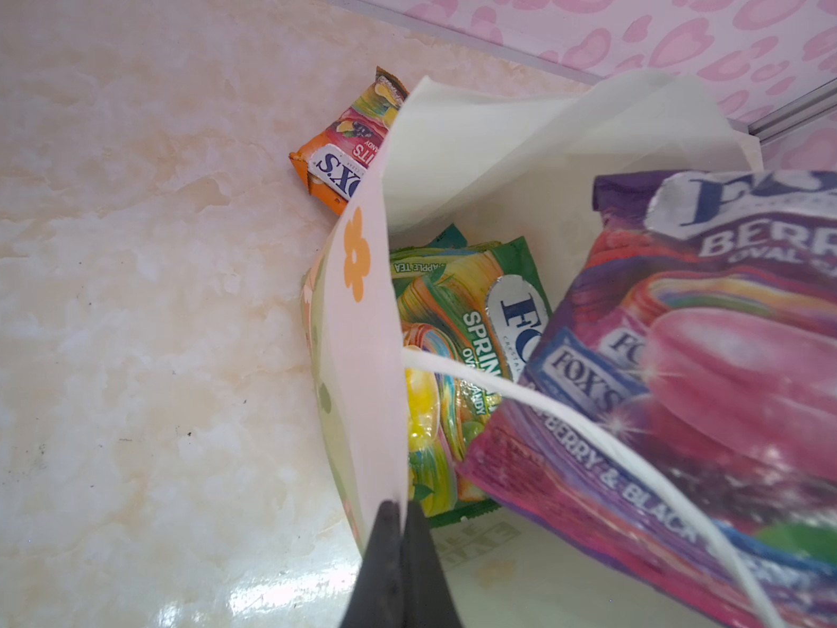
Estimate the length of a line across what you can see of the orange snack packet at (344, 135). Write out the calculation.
True size ≈ 14.2 cm
Edges: (310, 193), (384, 70)
Size in pixels = √((384 − 310)² + (193 − 70)²) = 144 px
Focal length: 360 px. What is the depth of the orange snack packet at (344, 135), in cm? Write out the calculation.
Depth = focal length × true size ÷ size in pixels = 360 × 14.2 ÷ 144 = 35.5 cm
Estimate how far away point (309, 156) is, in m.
0.326
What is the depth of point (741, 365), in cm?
8.2
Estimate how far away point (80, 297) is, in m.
0.274
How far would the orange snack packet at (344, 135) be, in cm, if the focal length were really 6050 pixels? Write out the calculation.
Depth = focal length × true size ÷ size in pixels = 6050 × 14.2 ÷ 144 = 596.6 cm
